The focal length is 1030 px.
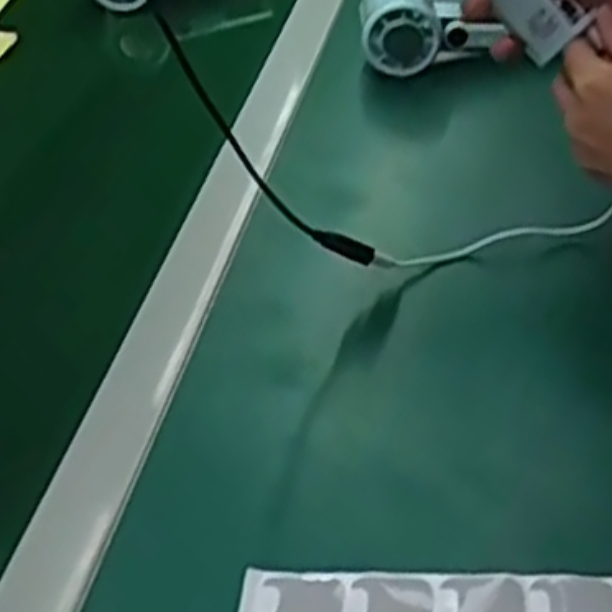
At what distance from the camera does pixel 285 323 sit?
55.3cm

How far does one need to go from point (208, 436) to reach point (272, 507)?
0.050 metres

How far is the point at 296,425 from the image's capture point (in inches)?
20.07

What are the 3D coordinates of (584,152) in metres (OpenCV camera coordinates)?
(0.137, -0.076, 0.497)

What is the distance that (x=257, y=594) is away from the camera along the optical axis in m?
0.430

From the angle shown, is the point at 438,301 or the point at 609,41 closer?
the point at 609,41

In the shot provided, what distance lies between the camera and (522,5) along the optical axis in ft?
1.725

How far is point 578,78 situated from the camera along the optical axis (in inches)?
19.59

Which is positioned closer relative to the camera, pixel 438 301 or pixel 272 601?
pixel 272 601

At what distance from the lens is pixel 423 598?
1.375ft

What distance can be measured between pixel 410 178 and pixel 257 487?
0.274 metres

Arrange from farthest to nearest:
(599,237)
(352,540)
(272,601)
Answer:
(599,237) > (352,540) > (272,601)

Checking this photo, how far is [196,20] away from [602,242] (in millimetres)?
496

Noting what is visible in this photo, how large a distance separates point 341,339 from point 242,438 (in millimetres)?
85

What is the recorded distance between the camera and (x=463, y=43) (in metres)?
0.724

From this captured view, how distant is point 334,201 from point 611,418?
23.3cm

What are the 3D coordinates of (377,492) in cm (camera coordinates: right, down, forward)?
(3.4, 8.9, 48.8)

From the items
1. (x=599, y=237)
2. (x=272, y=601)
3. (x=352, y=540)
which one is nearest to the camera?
(x=272, y=601)

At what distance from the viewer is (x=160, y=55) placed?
95.1 cm

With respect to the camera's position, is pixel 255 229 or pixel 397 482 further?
pixel 255 229

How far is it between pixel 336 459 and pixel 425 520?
2.09 inches

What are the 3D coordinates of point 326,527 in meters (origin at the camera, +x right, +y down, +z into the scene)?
(0.010, 0.103, 0.481)

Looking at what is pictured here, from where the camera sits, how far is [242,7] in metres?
0.914
